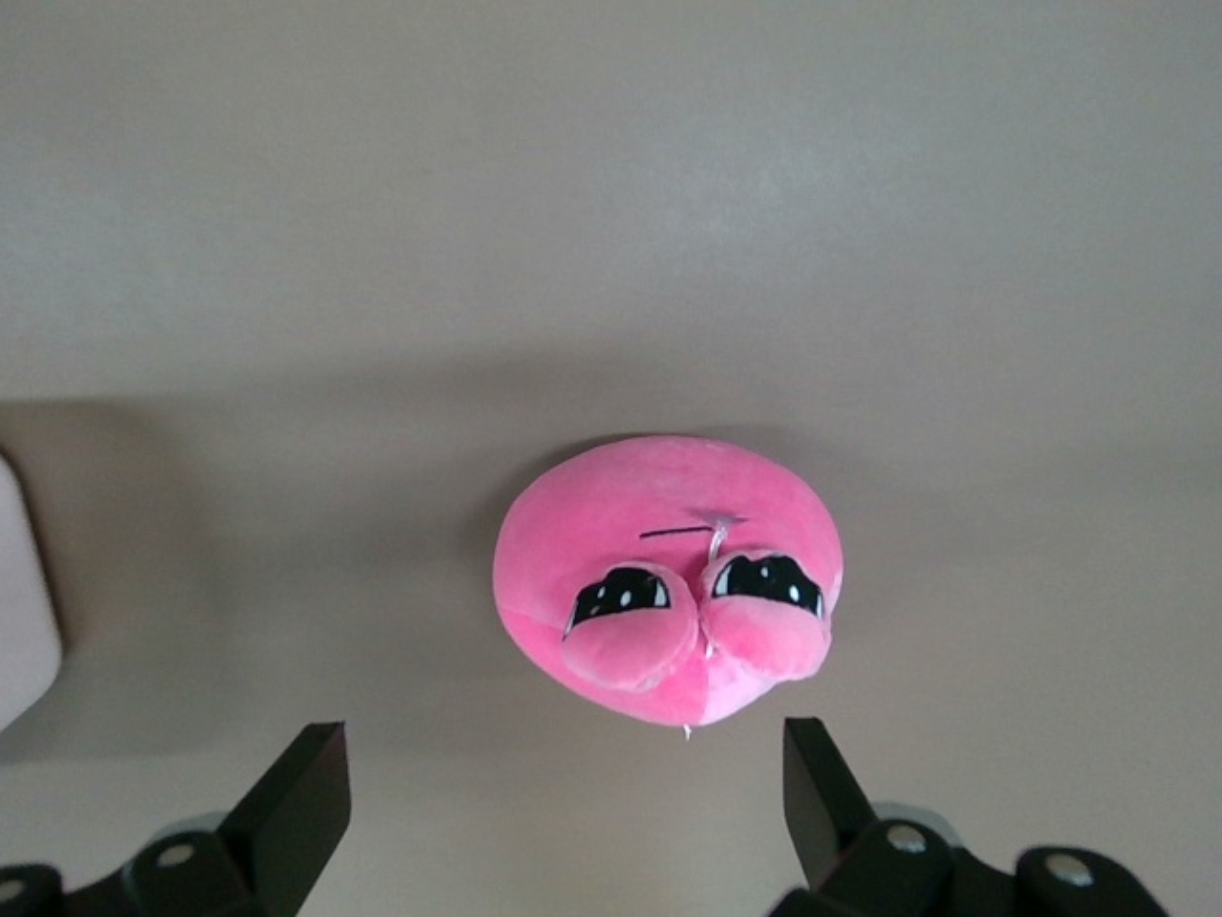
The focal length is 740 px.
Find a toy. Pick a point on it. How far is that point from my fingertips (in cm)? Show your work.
Where the fingertips would meet: pixel (566, 730), depth ≈ 16.4 cm
Toy: pixel (669, 568), depth ≈ 33.0 cm
Ahead = object depth − fingertip depth = 33.0 − 16.4 = 16.6 cm
Right of the fingertips ≈ 3.5 cm
Down from the fingertips ≈ -1.2 cm
Total distance = √(ahead² + right² + down²) = √(16.6² + 3.5² + (-1.2)²) = 17.0 cm
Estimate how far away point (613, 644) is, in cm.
29.3
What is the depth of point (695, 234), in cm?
43.0
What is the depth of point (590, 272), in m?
0.44
